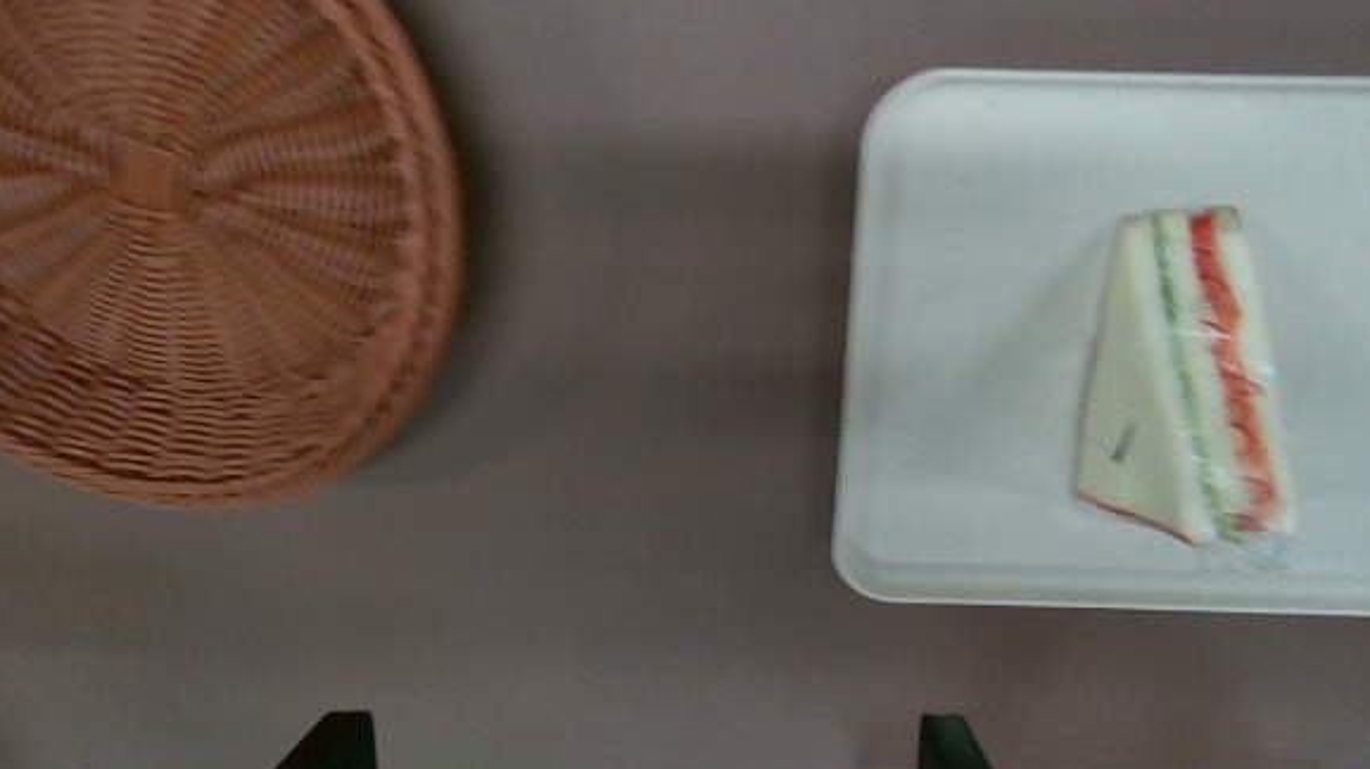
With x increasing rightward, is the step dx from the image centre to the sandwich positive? yes
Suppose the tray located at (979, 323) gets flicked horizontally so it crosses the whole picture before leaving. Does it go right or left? left
